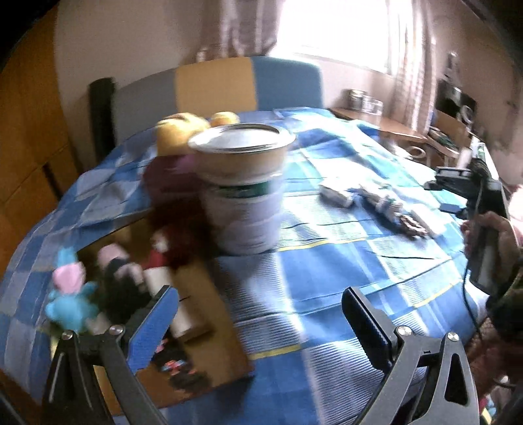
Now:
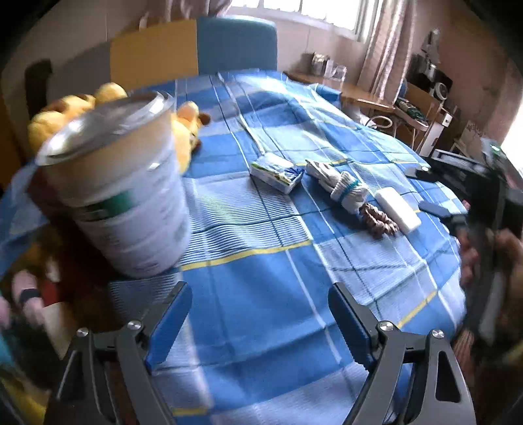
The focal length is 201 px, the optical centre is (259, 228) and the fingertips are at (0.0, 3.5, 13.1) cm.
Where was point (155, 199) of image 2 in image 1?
[278, 193]
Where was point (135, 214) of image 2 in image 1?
[266, 199]
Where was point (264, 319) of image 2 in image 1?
[339, 283]
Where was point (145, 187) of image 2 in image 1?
[276, 183]
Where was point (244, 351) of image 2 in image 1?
[326, 304]
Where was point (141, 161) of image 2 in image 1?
[277, 166]
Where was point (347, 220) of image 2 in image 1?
[389, 226]
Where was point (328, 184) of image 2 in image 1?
[374, 201]
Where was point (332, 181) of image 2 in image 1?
[377, 198]
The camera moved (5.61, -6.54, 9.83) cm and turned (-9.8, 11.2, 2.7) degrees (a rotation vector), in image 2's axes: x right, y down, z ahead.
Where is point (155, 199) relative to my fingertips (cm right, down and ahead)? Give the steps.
Same point in image 1: (278, 193)
Lens distortion: too large to triangulate
Depth ≈ 14.5 cm
Right of the camera ≈ -8.4 cm
Down from the camera ≈ -2.3 cm
Offset = (right, down, depth) - fingertips = (-8.4, -2.3, 14.5) - (0.0, 3.5, 13.1) = (-8.4, -5.8, 1.4) cm
Between the fingers? no
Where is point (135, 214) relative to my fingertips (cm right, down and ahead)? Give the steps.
Same point in image 1: (266, 199)
Lens distortion: too large to triangulate
Depth ≈ 13.5 cm
Right of the camera ≈ -9.6 cm
Down from the camera ≈ -1.1 cm
Offset = (right, down, depth) - fingertips = (-9.6, -1.1, 13.5) - (0.0, 3.5, 13.1) = (-9.6, -4.6, 0.4) cm
Between the fingers? no
